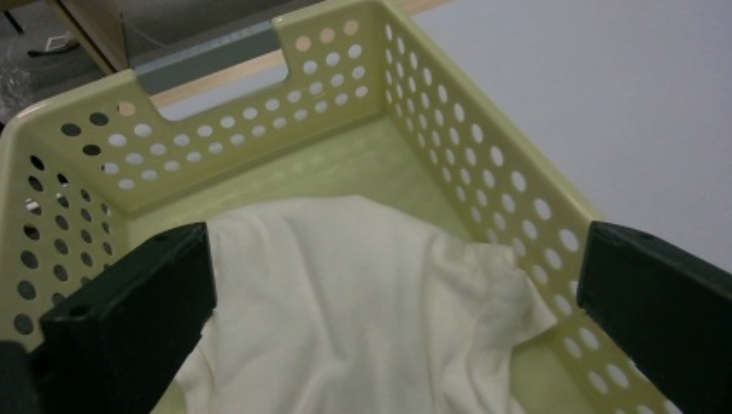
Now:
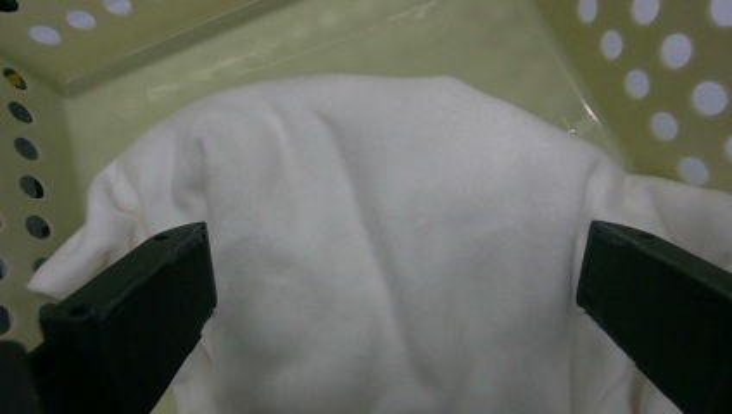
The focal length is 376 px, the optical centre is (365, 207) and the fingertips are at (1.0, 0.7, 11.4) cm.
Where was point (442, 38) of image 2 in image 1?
[363, 176]
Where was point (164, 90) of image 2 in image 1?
[192, 213]
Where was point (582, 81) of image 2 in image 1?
[444, 196]
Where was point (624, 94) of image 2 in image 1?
[458, 200]
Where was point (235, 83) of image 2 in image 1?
[237, 206]
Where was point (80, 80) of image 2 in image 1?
[139, 209]
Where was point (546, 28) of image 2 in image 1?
[422, 167]
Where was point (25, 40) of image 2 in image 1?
[114, 187]
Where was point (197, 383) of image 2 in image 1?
[202, 389]
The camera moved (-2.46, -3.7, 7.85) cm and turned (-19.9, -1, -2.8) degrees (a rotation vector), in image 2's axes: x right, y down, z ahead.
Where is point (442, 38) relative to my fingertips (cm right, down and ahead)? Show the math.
In image 1: (363, 176)
Lens distortion: small
With the camera's turn undone = (363, 176) rotated by (19.9, 1, 2.8) degrees = (375, 35)
Parallax in x = 375 − 442 = -67 px
Pixels from centre = 375 − 365 = 10 px
Depth = (focal length × move right − pixels from centre × move ahead) / parallax = (376 × (-2.46) − 10 × 7.85) / (-67) = (-924.96 − 78.5) / (-67) = -1003.46 / (-67) = 15.0 cm
Right of the camera = (x − centre x) × depth / focal length = (442 − 365) × 15.0 / 376 = 3.1 cm
Down from the camera = (y − centre y) × depth / focal length = (38 − 207) × 15.0 / 376 = -6.7 cm
From the fingertips = (right, down, depth) − fingertips = (3.1, -6.7, 15.0) − (1.0, 0.7, 11.4) = (2.1, -7.4, 3.6) cm
Would closing now pinch that exact spot? no
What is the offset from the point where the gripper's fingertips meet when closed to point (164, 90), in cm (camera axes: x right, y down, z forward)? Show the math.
In image 1: (192, 213)
Lens distortion: small
With the camera's turn undone = (192, 213) rotated by (19.9, 1, 2.8) degrees = (193, 69)
Parallax in x = 193 − 164 = 29 px
Pixels from centre = 193 − 365 = -172 px
Depth = (focal length × move right − pixels from centre × move ahead) / parallax = (376 × (-2.46) − (-172) × 7.85) / 29 = (-924.96 − (-1350.2)) / 29 = 425.24 / 29 = 14.7 cm
Right of the camera = (x − centre x) × depth / focal length = (164 − 365) × 14.7 / 376 = -7.9 cm
Down from the camera = (y − centre y) × depth / focal length = (90 − 207) × 14.7 / 376 = -4.6 cm
From the fingertips = (right, down, depth) − fingertips = (-7.9, -4.6, 14.7) − (1.0, 0.7, 11.4) = (-8.9, -5.3, 3.3) cm
Would closing now pinch that exact spot? no
